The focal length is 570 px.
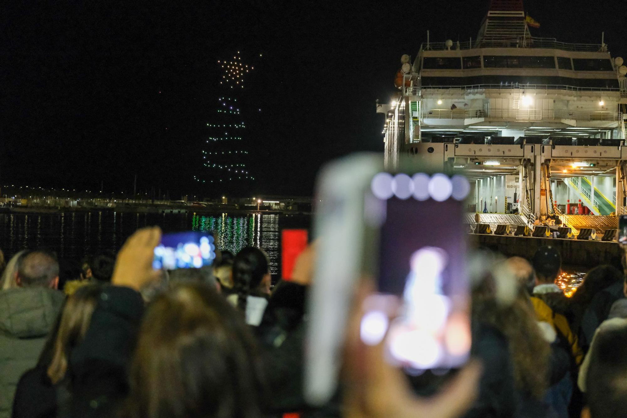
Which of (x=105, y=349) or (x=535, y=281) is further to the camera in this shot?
(x=535, y=281)

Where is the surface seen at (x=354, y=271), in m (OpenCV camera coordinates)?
(0.11, 0.16, 1.48)

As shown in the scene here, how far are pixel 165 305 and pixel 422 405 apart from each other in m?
0.73

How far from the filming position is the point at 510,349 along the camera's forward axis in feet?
7.93

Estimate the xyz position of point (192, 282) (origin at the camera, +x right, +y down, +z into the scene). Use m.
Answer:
(-0.36, 0.22, 1.69)

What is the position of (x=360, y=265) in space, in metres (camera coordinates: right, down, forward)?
(0.12, 0.15, 1.49)

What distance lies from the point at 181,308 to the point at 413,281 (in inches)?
24.6

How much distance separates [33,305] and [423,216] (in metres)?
2.75

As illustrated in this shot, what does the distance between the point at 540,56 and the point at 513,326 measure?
46.4 metres

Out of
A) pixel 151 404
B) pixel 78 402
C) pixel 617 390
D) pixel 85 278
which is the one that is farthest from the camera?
pixel 85 278

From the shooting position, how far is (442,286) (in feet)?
5.07

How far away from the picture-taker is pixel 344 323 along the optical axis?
4.86 feet

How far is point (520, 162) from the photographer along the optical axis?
3675 centimetres

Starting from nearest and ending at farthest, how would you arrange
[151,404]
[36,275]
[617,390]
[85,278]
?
[151,404], [617,390], [36,275], [85,278]

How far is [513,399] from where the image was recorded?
211cm

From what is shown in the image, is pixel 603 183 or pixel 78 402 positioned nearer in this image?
pixel 78 402

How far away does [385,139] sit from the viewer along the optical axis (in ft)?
202

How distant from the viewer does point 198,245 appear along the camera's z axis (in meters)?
3.49

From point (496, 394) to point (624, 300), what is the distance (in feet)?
6.90

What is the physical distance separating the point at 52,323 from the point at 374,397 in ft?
8.83

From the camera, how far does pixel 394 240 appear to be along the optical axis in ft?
5.10

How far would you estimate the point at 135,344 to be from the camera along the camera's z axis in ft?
5.17

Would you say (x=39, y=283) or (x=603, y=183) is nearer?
(x=39, y=283)
